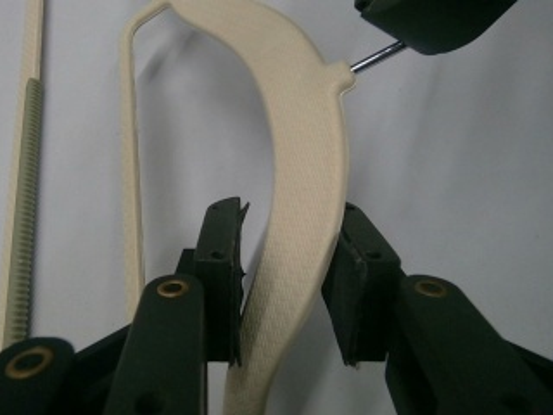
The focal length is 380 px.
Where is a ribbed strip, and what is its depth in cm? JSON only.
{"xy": [26, 173], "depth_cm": 14.5}
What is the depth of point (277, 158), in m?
0.081
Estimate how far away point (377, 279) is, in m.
0.069
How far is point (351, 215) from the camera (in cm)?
8.7
